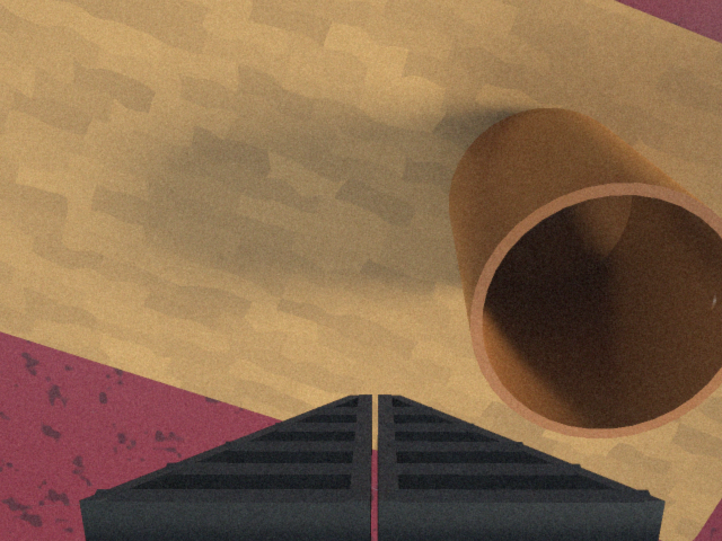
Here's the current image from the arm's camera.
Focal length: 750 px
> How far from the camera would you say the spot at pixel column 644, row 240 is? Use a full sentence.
Measured from the camera, the spot at pixel column 644, row 240 is 26.1 centimetres away.
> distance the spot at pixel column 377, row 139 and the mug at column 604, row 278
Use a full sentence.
The spot at pixel column 377, row 139 and the mug at column 604, row 278 sit about 9.9 centimetres from each other.
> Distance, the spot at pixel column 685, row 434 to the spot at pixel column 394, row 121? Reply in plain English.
Straight-line distance, the spot at pixel column 685, row 434 to the spot at pixel column 394, row 121: 18.3 centimetres.
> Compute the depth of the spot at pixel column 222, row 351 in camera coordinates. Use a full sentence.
The estimated depth of the spot at pixel column 222, row 351 from the camera is 31.6 centimetres.
